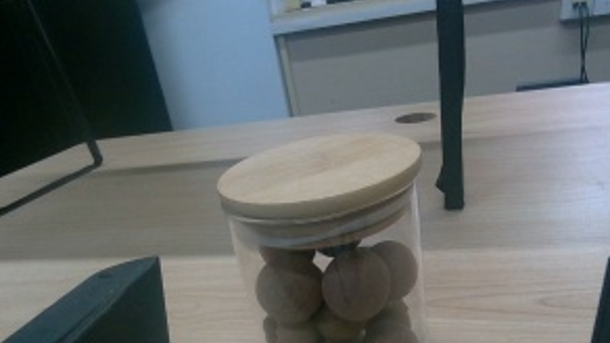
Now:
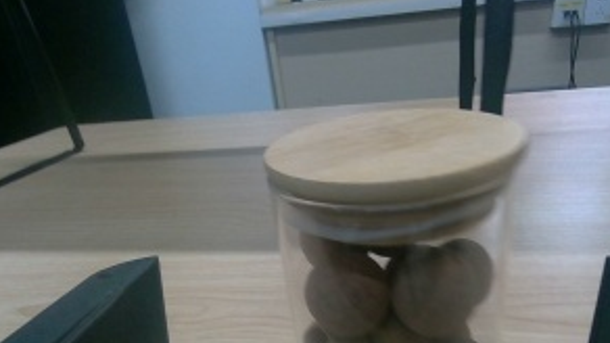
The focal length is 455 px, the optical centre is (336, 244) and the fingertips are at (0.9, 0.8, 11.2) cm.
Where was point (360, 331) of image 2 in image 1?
[298, 318]
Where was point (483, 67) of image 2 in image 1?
[439, 83]
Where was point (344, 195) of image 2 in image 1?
[267, 213]
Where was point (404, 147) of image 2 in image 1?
[322, 171]
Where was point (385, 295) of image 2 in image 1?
[317, 289]
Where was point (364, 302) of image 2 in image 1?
[296, 294]
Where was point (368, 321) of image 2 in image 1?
[301, 309]
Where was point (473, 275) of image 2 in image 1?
[386, 270]
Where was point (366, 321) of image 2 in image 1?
[299, 309]
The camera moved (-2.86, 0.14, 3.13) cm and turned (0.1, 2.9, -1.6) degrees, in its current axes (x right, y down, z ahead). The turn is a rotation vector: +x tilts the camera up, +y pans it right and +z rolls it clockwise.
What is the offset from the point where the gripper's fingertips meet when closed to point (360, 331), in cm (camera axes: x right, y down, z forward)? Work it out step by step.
Match in image 1: (298, 318)
Lens distortion: small
Without the rotation = (298, 318) rotated by (-0.1, -2.9, 1.6) degrees = (273, 318)
Shift in x = 273 - 360 = -87 px
Pixels from centre = 273 - 336 = -63 px
Depth = (focal length * move right - pixels from centre * move ahead) / shift = (455 * (-2.86) - (-63) * 3.13) / (-87) = (-1301.3 - (-197.19)) / (-87) = -1104.11 / (-87) = 12.7 cm
Right of the camera = (x - centre x) * depth / focal length = (360 - 336) * 12.7 / 455 = 0.7 cm
Down from the camera = (y - centre y) * depth / focal length = (331 - 244) * 12.7 / 455 = 2.4 cm
From the fingertips = (right, down, depth) - fingertips = (0.7, 2.4, 12.7) - (0.9, 0.8, 11.2) = (-0.2, 1.6, 1.5) cm
Is that point where the fingertips would close? no
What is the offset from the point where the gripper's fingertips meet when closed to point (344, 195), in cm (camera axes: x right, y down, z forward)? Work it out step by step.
Match in image 1: (267, 213)
Lens distortion: small
Without the rotation = (267, 213) rotated by (-0.1, -2.9, 1.6) degrees = (244, 211)
Shift in x = 244 - 344 = -100 px
Pixels from centre = 244 - 336 = -92 px
Depth = (focal length * move right - pixels from centre * move ahead) / shift = (455 * (-2.86) - (-92) * 3.13) / (-100) = (-1301.3 - (-287.96)) / (-100) = -1013.34 / (-100) = 10.1 cm
Right of the camera = (x - centre x) * depth / focal length = (344 - 336) * 10.1 / 455 = 0.2 cm
Down from the camera = (y - centre y) * depth / focal length = (195 - 244) * 10.1 / 455 = -1.1 cm
From the fingertips = (right, down, depth) - fingertips = (0.2, -1.1, 10.1) - (0.9, 0.8, 11.2) = (-0.7, -1.9, -1.1) cm
Is that point where the fingertips would close? no
